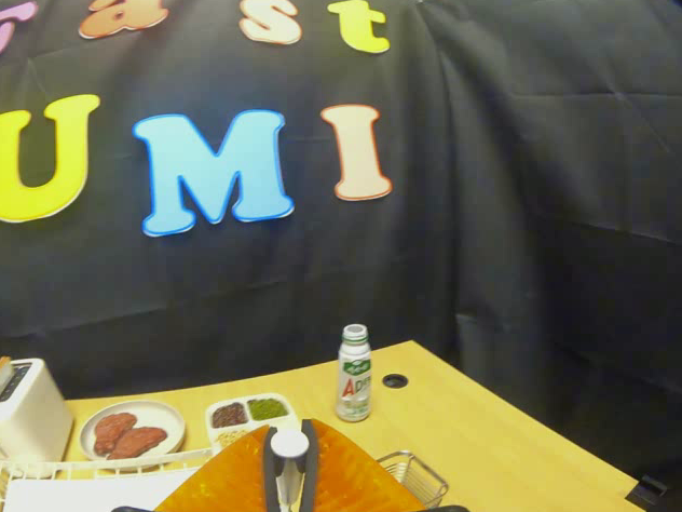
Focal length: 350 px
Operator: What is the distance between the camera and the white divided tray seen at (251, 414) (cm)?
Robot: 53.1 cm
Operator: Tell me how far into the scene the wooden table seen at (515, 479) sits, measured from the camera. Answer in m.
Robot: 0.344 m
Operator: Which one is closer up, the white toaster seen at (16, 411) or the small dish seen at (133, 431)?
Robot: the white toaster
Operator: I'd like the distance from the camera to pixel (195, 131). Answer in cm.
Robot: 69.3 cm
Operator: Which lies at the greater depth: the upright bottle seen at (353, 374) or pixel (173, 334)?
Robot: pixel (173, 334)
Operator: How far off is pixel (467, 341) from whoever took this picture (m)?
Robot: 1.019 m
